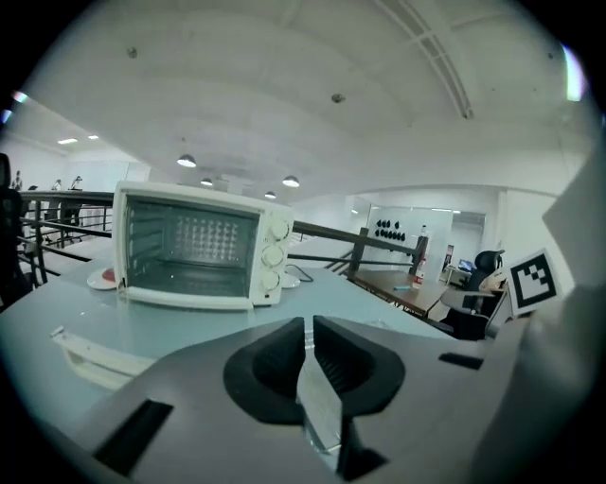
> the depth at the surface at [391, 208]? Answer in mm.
approximately 4023 mm
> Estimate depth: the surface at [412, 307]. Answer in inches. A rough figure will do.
approximately 22 in
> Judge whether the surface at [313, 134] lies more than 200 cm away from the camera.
yep
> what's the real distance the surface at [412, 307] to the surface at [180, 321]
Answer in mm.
approximately 863 mm
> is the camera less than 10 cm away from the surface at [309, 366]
nope
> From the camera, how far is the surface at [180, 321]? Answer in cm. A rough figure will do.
approximately 22 cm
